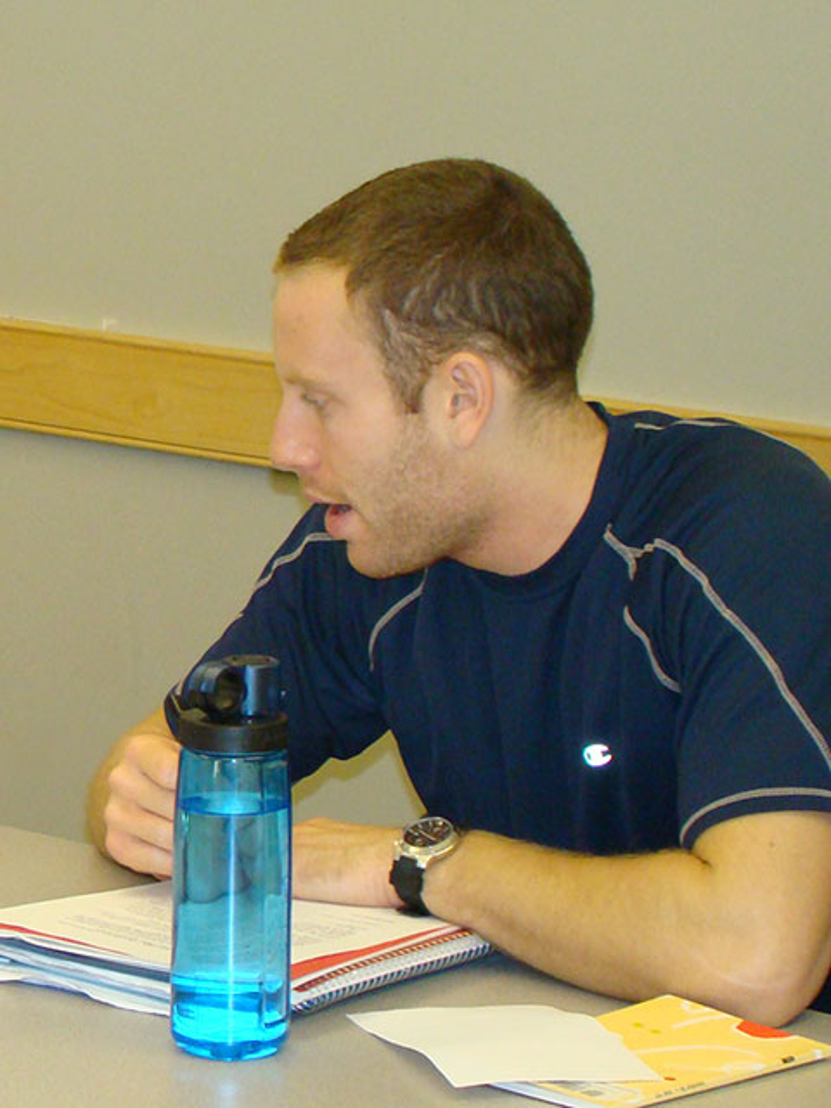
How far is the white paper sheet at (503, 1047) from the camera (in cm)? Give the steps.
Edges: (350, 1018), (658, 1078)
Physical size ≈ 22.4 cm
Size in pixels = √((658 - 350)² + (1078 - 1018)²) = 314 px
Focal length ≈ 3890 px
Depth = focal length × physical size / size in pixels = 3890 × 22.4 / 314 = 277.5 cm
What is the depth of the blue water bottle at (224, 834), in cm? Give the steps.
Edges: (232, 656), (229, 1059)
Physical size ≈ 28.5 cm
Size in pixels = √((232 - 229)² + (1059 - 656)²) = 403 px
Depth = focal length × physical size / size in pixels = 3890 × 28.5 / 403 = 275.1 cm
